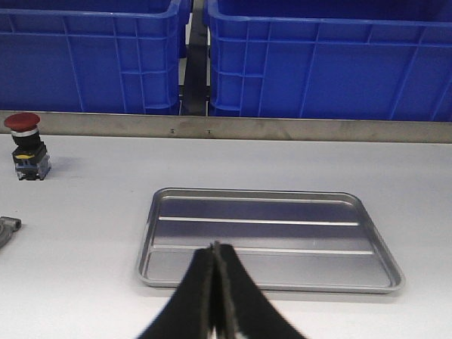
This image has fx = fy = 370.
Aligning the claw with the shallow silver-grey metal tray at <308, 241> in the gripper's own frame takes 97 millimeters to the right and 126 millimeters down.
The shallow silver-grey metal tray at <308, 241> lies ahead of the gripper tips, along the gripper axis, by 231 millimeters.
